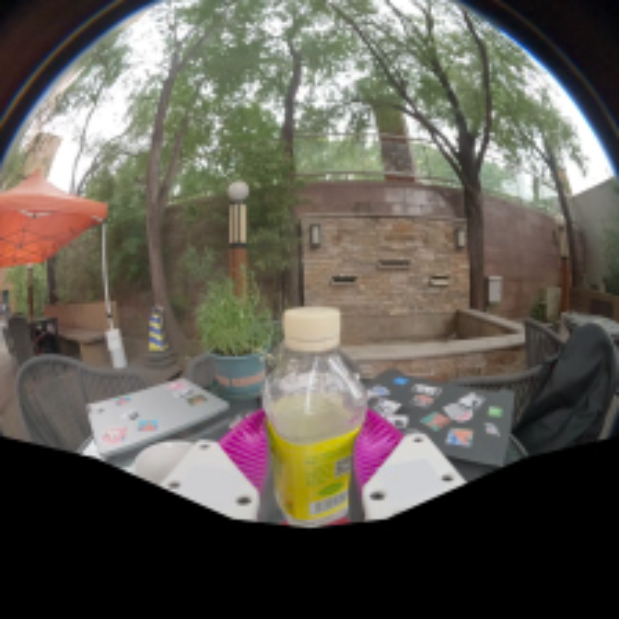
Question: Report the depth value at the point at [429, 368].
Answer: approx. 5.1 ft

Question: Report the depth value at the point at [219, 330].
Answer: approx. 1.6 ft

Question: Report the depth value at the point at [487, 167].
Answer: approx. 8.6 ft

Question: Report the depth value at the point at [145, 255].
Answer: approx. 8.9 ft

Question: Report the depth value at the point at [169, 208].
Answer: approx. 9.2 ft

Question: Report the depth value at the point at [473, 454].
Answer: approx. 0.8 ft

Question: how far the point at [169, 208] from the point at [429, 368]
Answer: approx. 12.0 ft

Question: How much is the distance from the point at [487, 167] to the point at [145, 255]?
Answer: approx. 18.1 ft

